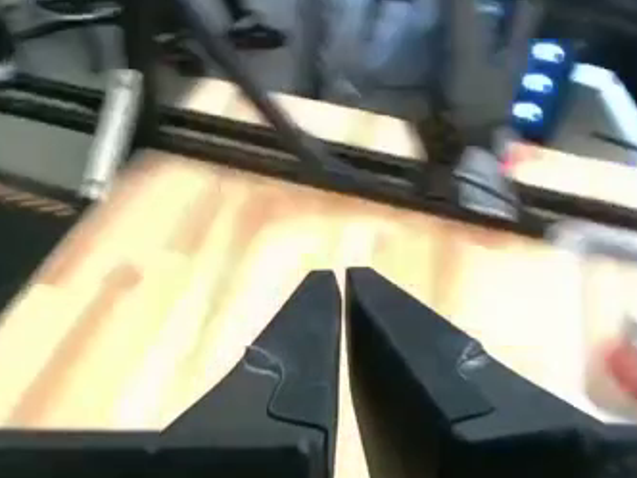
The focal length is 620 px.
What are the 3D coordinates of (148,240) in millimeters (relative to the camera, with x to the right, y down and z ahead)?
(-170, 1, 617)

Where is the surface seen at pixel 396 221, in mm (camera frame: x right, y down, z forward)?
(81, -19, 662)

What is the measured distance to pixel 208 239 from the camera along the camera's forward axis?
24.61 inches

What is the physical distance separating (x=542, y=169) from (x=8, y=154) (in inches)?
24.49

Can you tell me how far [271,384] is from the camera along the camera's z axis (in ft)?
0.224

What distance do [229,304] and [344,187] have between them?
7.68 inches

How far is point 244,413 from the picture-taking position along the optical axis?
0.205 ft

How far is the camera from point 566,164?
722 mm

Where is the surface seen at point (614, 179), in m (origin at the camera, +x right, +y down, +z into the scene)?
(0.333, -0.068, 0.708)

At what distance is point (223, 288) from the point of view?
22.89 inches

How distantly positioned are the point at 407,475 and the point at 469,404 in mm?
20

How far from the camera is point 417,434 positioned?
0.075 m

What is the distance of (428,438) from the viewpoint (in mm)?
71

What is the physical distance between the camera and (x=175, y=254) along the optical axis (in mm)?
607

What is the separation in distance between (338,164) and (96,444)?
656 mm

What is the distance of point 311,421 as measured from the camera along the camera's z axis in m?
0.061
